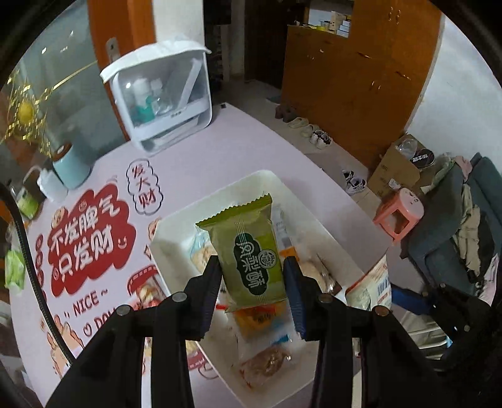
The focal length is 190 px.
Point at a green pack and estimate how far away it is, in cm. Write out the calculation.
Position in the image: (241, 233)
Endpoints: (232, 207), (265, 304)
Size in pixels = √((265 - 232)² + (304 - 207)²) = 102 px
Actual size ≈ 6.3 cm
Depth = focal length · actual size / size in pixels = 190 · 6.3 / 102 = 11.7 cm
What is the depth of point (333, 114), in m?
1.542
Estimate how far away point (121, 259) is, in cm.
33.3
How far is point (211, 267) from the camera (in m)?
0.107
